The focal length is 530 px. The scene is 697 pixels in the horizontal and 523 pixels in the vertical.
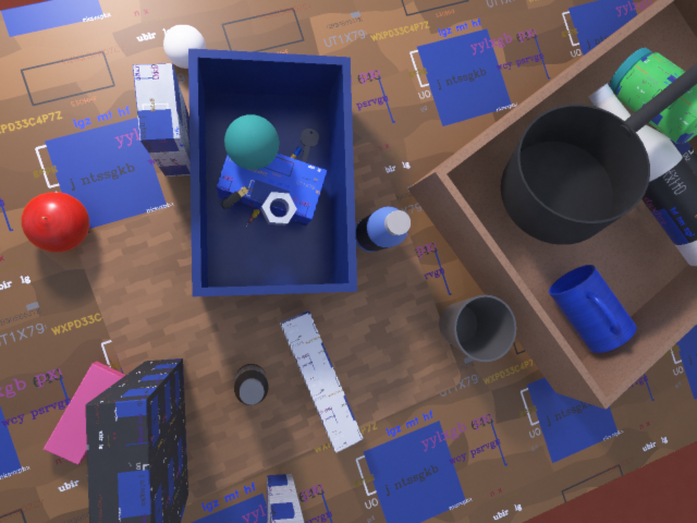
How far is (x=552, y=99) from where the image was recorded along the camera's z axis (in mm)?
870

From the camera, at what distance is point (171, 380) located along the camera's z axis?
620 millimetres

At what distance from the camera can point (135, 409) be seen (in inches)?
18.21

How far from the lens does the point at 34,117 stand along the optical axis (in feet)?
2.368

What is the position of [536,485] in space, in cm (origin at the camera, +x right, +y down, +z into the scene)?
(29.4, 35.0, 83.4)

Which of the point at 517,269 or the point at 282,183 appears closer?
the point at 282,183

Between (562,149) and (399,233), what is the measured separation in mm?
323

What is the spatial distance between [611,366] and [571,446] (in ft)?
0.506

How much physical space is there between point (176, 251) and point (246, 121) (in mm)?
223

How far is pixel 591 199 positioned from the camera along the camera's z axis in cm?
77.4

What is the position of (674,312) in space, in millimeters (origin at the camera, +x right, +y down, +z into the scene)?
(493, 76, 806)

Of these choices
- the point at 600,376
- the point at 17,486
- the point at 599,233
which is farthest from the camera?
the point at 599,233

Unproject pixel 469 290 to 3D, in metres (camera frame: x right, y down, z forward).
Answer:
(0.189, 0.045, 0.829)

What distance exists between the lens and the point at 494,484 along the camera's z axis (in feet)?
2.693

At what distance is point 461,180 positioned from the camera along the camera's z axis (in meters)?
0.832

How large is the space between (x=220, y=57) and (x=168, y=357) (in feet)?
1.321

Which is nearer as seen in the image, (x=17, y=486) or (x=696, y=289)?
(x=17, y=486)

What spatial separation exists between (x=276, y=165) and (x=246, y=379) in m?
0.279

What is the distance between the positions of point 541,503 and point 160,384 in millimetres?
627

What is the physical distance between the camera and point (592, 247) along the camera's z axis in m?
0.870

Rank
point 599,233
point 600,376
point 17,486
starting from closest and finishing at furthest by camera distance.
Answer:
1. point 17,486
2. point 600,376
3. point 599,233

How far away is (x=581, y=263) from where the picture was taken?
865 mm

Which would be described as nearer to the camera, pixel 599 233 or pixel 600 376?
pixel 600 376
